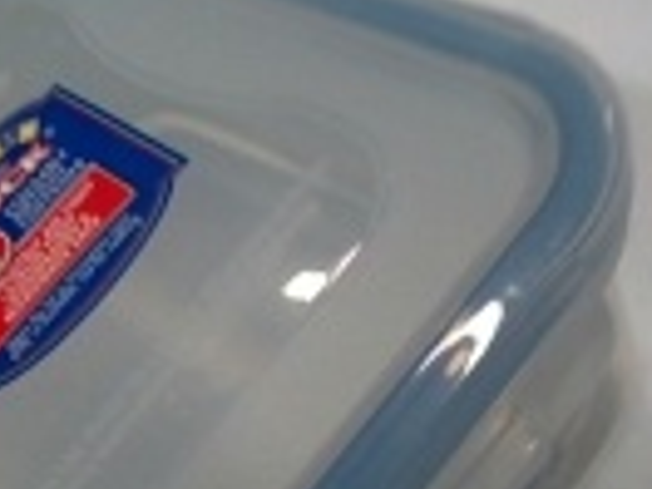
depth reading for the spot at pixel (32, 338): 114mm.
depth reading for the spot at pixel (407, 180): 106mm.
depth reading for the spot at pixel (437, 254): 100mm.
depth reading for the spot at pixel (32, 397): 109mm.
depth reading for the spot at pixel (382, 214): 105mm.
depth reading for the spot at pixel (180, 81): 129mm.
the spot at pixel (32, 338) → the spot at pixel (32, 397) length: 8mm.
depth to the spot at pixel (135, 427): 102mm.
